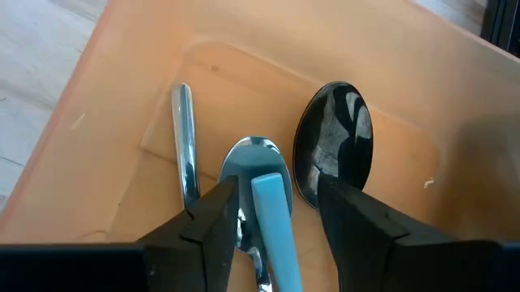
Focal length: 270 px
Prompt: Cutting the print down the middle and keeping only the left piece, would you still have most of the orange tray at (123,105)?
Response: yes

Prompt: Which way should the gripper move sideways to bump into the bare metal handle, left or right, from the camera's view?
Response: left

